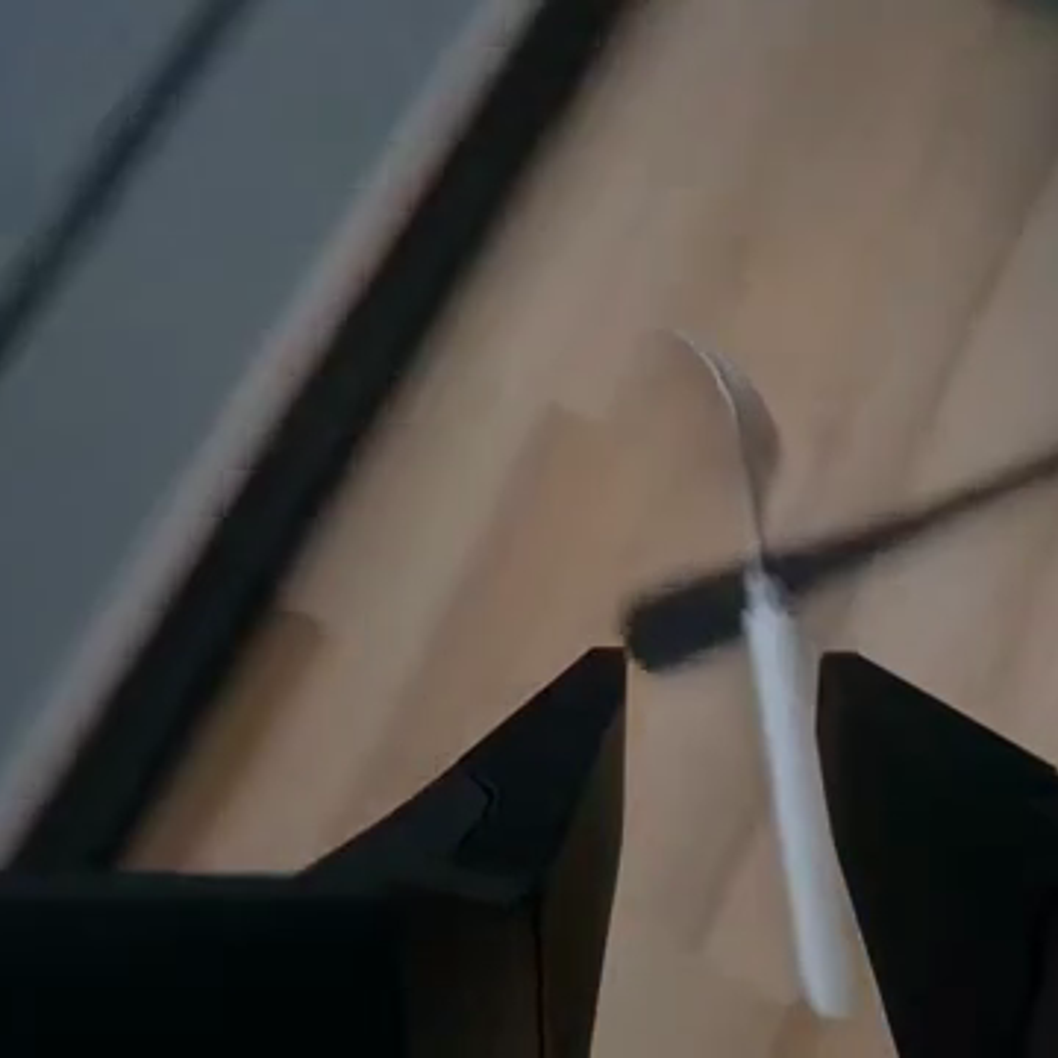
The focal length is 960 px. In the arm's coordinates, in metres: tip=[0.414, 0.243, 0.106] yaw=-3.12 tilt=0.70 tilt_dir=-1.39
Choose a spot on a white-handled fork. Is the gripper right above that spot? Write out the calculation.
White-handled fork: at (771, 721)
Where the gripper would land: (764, 787)
Error right in the image ~ 0.002 m
Error up in the image ~ 0.014 m
Image right, in the arm's axes = (cos(yaw), sin(yaw)) = (cos(-3.12), sin(-3.12)) = (-1.000, -0.022)
Image up, in the arm's axes = (-sin(yaw), cos(yaw)) = (0.022, -1.000)
Move = error right * image right + error up * image up = 0.002 * (-1.000, -0.022) + 0.014 * (0.022, -1.000) = (-0.002, -0.014) m
New position = tip + move = (0.414, 0.243) + (-0.002, -0.014) = (0.412, 0.229) m
Distance to move = sqrt((-0.002)**2 + (-0.014)**2) = 0.014 m
Lined up (within 0.02 m)? 0.014 < 0.02, so yes
